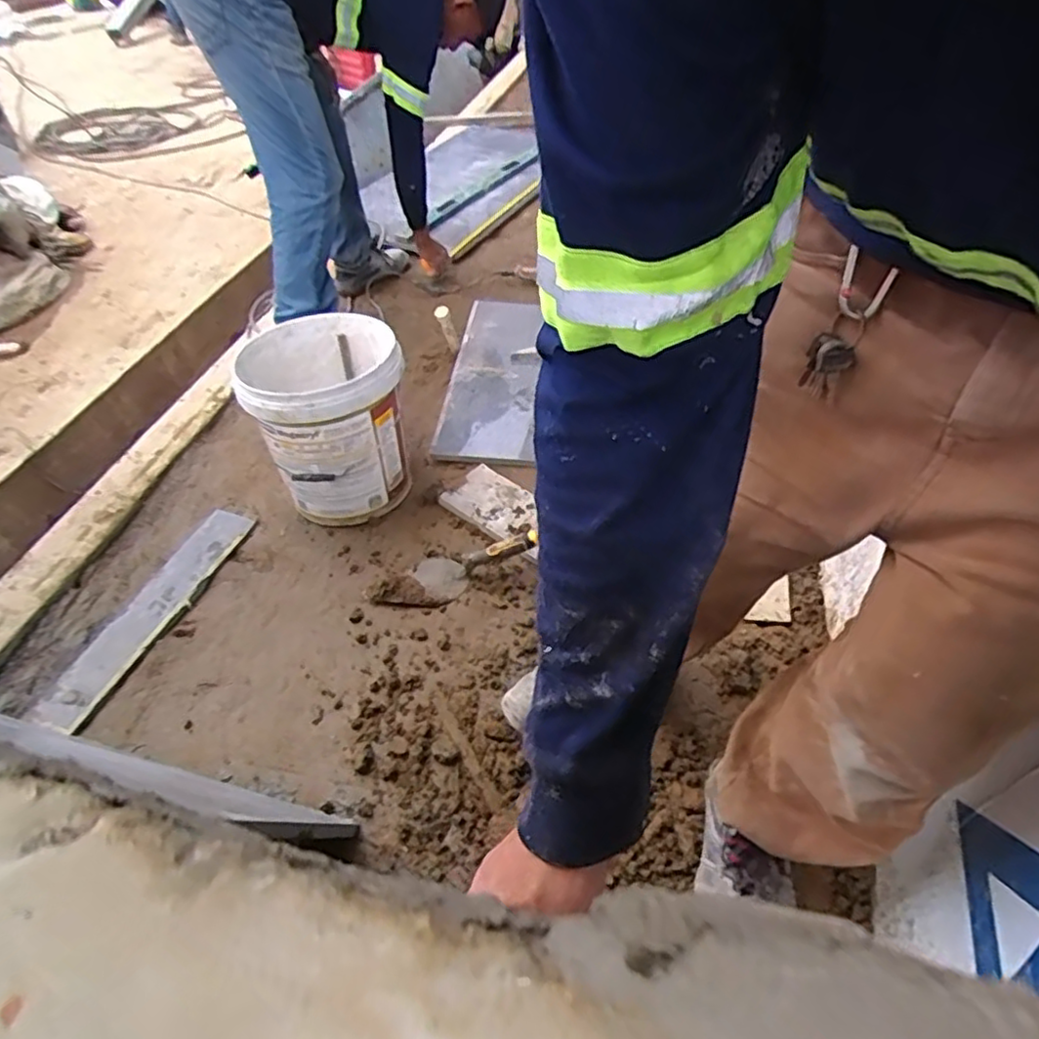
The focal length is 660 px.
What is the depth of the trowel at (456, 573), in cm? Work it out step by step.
Opposite edges: (413, 578), (537, 542)
Physical size: about 23.5 cm
Size in pixels = sqrt((537 - 413)^2 + (578 - 542)^2) = 129 px
Distance from the camera = focal length * physical size / size in pixels = 660 * 23.5 / 129 = 120.2 cm
